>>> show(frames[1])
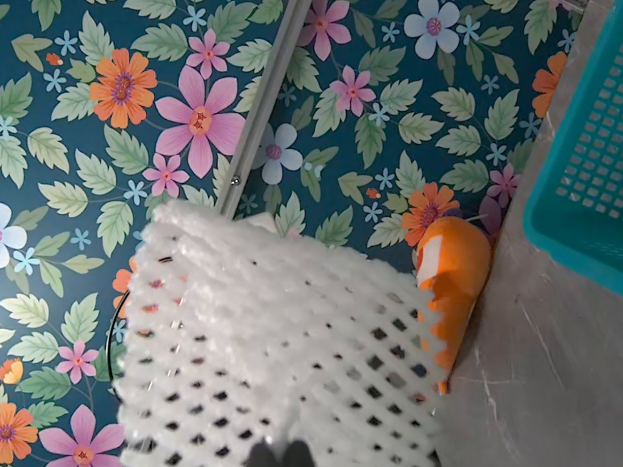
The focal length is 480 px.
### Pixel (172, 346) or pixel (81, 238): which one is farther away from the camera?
pixel (81, 238)

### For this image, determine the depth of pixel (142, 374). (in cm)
11.7 centimeters

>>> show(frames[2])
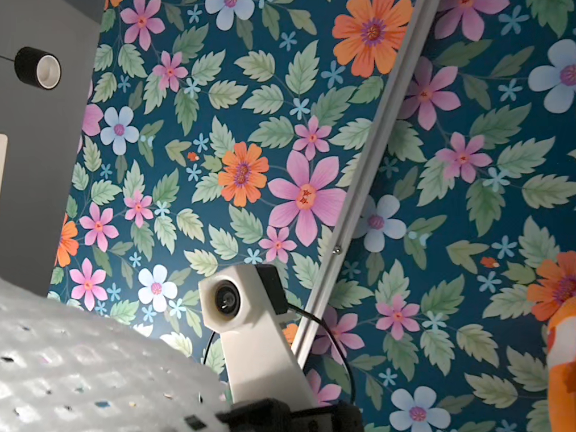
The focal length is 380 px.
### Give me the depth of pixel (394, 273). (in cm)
65.9 centimeters

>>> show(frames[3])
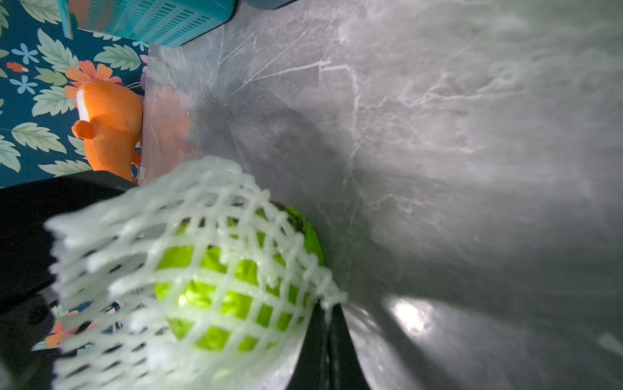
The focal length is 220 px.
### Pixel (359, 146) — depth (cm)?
11.0 centimeters

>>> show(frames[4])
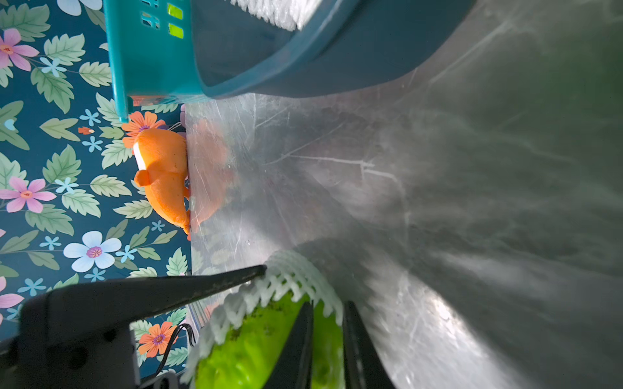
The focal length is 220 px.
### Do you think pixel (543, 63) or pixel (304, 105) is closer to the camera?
pixel (543, 63)

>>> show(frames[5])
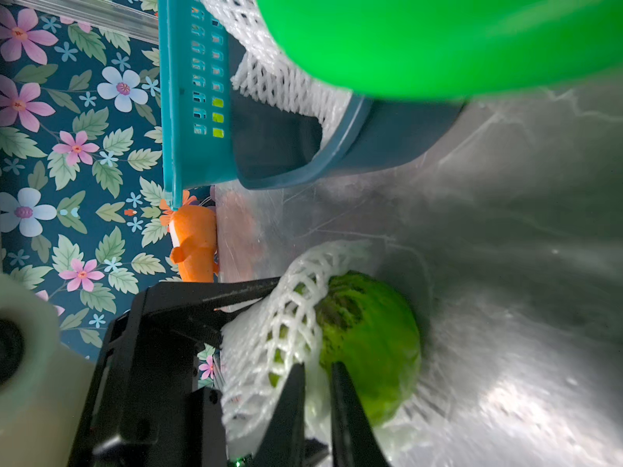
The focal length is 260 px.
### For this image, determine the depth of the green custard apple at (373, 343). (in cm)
10.7 centimeters

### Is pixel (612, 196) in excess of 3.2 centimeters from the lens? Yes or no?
yes

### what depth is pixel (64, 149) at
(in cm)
53.0 centimeters

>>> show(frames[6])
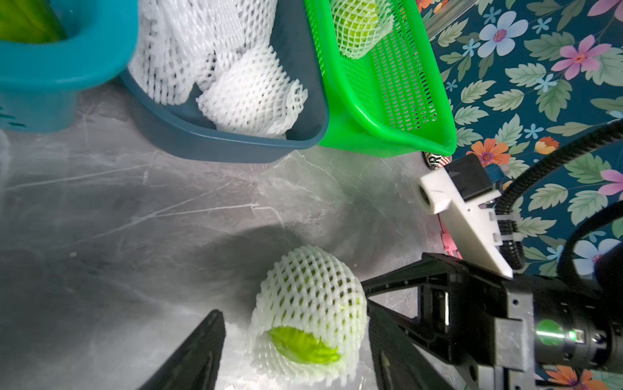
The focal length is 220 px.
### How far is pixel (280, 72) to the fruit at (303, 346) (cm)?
23.3 centimeters

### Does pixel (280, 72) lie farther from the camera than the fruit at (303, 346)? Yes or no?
yes

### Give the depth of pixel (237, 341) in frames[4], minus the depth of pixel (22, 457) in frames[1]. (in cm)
-62.8 centimeters

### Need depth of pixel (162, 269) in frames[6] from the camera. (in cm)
15.7 centimeters

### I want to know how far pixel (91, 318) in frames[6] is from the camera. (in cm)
13.0 centimeters

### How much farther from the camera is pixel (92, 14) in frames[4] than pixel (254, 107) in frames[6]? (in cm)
24.2 centimeters

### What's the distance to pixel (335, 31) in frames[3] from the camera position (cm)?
12.5 centimeters

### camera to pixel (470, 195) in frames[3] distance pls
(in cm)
7.9 centimeters

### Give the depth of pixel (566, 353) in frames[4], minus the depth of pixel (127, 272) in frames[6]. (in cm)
-7.4 centimeters

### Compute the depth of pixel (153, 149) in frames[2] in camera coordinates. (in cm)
68.9 centimeters

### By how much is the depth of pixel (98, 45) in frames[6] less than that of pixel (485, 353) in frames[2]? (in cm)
57.5 centimeters

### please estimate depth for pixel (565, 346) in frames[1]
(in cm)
56.2 centimeters

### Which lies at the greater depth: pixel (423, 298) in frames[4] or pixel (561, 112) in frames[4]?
pixel (423, 298) in frames[4]

